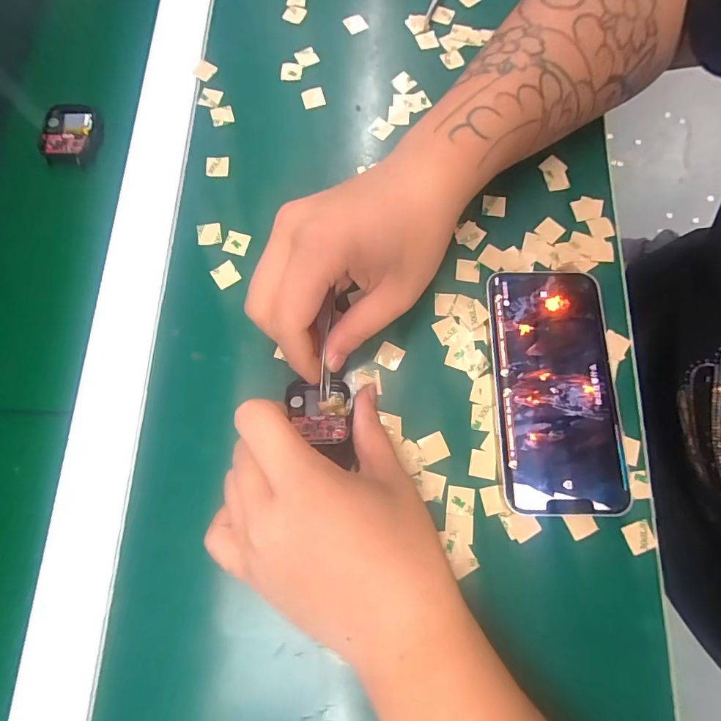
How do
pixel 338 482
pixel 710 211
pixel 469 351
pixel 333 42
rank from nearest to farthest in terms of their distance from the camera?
pixel 338 482 < pixel 469 351 < pixel 333 42 < pixel 710 211

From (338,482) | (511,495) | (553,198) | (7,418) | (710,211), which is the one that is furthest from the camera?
(710,211)

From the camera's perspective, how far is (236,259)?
269 millimetres

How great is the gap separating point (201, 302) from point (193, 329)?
0.058ft

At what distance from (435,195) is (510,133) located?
5.9 centimetres

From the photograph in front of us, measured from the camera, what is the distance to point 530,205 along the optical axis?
0.281 metres

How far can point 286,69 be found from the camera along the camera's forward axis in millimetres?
308

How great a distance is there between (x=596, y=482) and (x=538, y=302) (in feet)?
0.358

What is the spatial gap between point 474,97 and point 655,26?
0.120m

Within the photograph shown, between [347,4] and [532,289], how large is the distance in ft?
0.893

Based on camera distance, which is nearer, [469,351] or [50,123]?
[469,351]

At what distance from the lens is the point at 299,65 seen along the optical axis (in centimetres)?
30.9

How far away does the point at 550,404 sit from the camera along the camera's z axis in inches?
9.41

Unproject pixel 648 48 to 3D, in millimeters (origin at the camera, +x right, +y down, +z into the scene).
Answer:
(169, -183, 241)

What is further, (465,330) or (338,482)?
(465,330)

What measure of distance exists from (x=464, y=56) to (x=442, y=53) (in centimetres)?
1.6

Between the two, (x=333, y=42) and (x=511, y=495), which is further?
(x=333, y=42)

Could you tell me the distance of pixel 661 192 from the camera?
3.883 feet

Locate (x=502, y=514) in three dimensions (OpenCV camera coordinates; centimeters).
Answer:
(8.0, 8.7, 23.2)

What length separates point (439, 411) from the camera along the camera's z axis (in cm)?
24.6

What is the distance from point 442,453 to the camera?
0.239 metres

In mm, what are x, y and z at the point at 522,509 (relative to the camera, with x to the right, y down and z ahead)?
(88, 81, 224)

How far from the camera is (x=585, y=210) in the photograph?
0.919 feet
